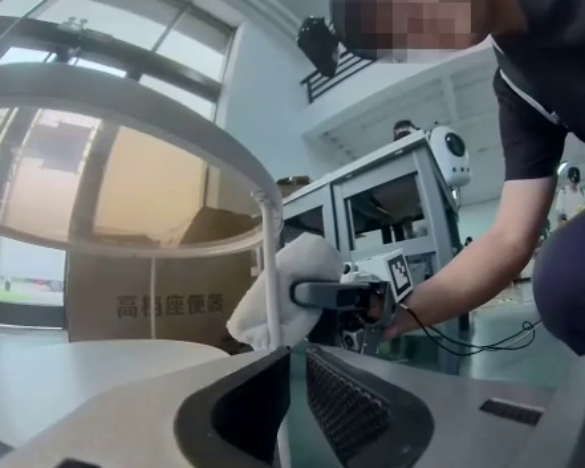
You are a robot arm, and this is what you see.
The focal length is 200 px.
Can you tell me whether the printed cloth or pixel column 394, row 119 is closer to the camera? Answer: not in frame
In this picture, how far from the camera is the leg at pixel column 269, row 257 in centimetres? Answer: 21.4
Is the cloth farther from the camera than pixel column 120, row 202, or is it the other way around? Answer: pixel column 120, row 202
